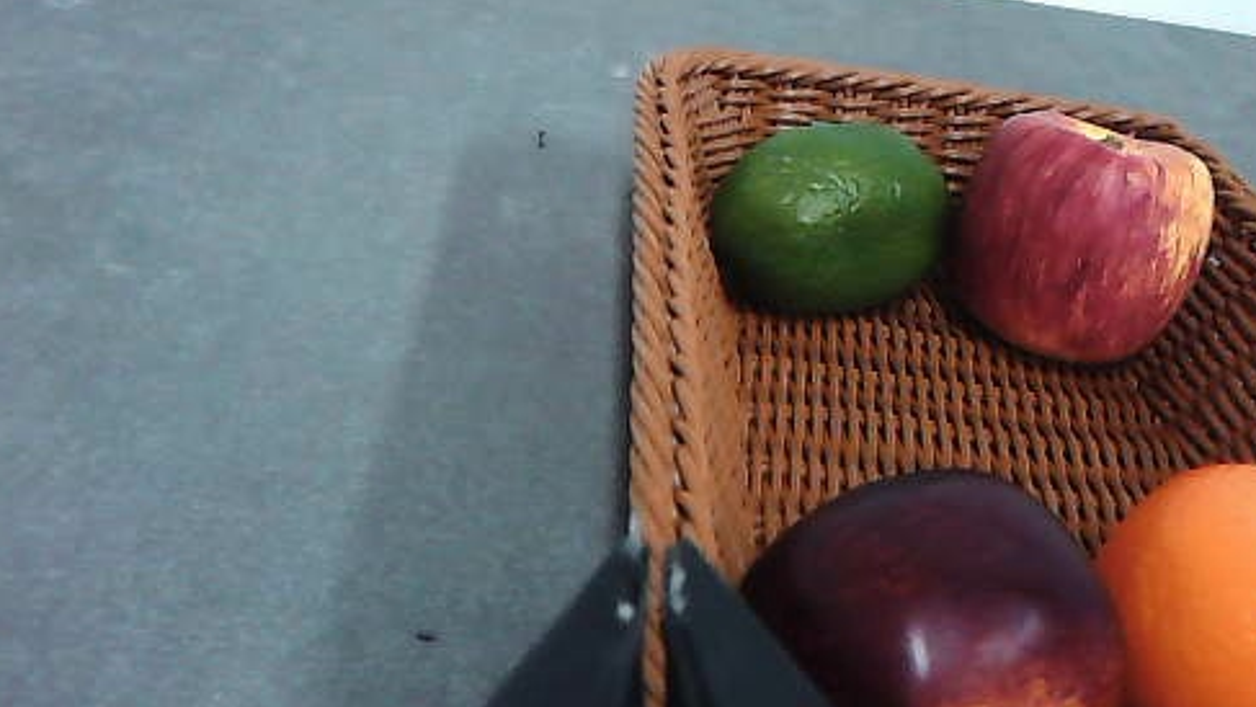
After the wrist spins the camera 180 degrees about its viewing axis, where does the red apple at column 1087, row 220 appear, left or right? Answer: Left.
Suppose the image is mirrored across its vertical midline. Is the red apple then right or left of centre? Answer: Left.
